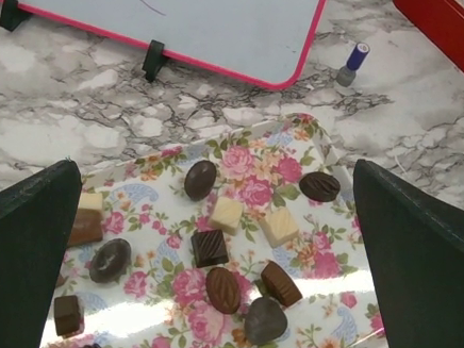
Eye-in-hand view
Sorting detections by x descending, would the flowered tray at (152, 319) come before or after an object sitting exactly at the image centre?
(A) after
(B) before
A

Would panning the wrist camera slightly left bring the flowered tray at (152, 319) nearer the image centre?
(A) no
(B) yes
B

